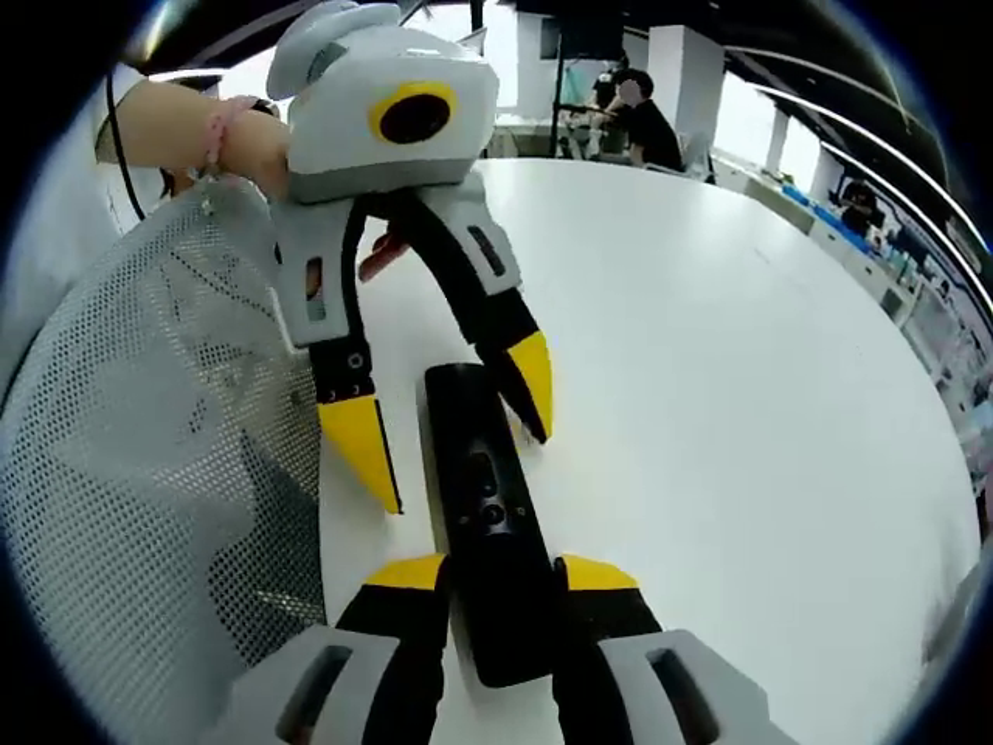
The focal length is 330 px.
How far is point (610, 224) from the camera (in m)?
0.345
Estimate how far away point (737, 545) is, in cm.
12.3
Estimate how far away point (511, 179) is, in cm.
46.7
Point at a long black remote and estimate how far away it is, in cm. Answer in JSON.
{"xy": [501, 567], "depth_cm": 11.0}
